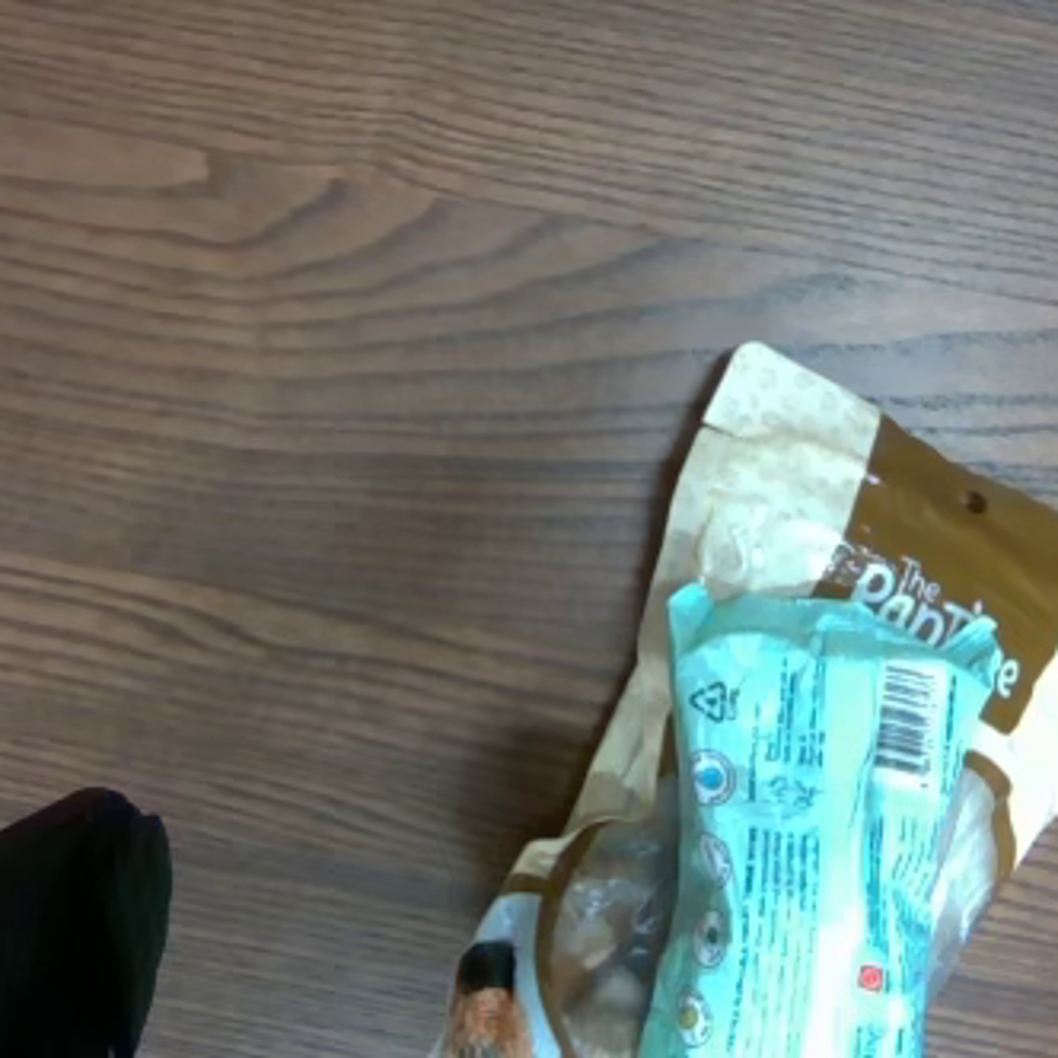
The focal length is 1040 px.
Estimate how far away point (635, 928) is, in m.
0.255
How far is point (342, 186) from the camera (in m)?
0.297
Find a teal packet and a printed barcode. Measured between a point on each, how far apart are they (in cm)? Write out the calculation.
Teal packet: pixel (826, 709), depth ~ 24.3 cm
Printed barcode: pixel (913, 689), depth ~ 24.4 cm
Gap across the image ~ 2.1 cm
Depth gap = 24.4 - 24.3 = 0.1 cm
Total distance = sqrt(gap across the image**2 + depth gap**2) = sqrt(2.1**2 + 0.1**2) = 2.1 cm
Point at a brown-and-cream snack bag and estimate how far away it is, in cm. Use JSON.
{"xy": [820, 511], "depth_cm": 26.2}
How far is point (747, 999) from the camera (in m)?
0.232
